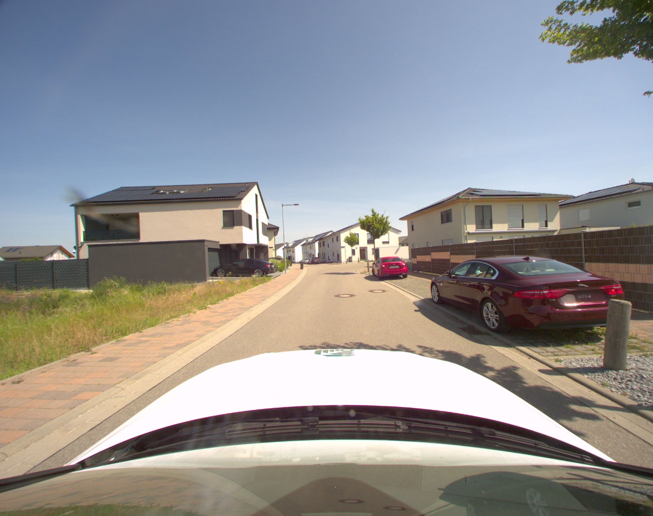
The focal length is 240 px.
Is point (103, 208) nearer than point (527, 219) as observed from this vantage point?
Yes

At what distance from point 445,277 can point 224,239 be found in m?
18.2

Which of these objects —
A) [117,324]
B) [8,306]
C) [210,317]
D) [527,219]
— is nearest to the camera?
[117,324]

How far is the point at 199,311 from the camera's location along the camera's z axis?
23.5ft

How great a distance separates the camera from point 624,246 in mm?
5616

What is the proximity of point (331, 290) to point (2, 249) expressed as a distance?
10121 cm

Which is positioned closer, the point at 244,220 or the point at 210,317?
the point at 210,317

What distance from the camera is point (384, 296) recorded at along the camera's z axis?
9.27 meters

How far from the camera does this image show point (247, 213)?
21887 millimetres

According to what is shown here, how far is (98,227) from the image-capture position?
21.7m

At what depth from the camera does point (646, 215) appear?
2243cm

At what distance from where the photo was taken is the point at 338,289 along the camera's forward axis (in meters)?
11.5

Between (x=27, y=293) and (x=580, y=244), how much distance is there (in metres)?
29.1

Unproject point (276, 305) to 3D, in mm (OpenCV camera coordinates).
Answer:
(-1811, 1594, 8066)

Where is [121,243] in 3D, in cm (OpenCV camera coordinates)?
(-1728, -108, 2011)

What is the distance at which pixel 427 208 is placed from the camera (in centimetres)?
2462

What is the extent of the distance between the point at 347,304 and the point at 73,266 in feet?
70.4

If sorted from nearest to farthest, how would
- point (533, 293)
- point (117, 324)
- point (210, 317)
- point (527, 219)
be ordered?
1. point (533, 293)
2. point (117, 324)
3. point (210, 317)
4. point (527, 219)

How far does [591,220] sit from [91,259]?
153 feet

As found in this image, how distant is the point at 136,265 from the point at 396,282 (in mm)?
18175

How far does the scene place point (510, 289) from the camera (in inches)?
170

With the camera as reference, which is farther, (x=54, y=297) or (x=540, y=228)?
(x=540, y=228)

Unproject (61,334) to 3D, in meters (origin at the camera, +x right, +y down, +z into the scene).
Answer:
(-5.03, 1.43, 4.55)
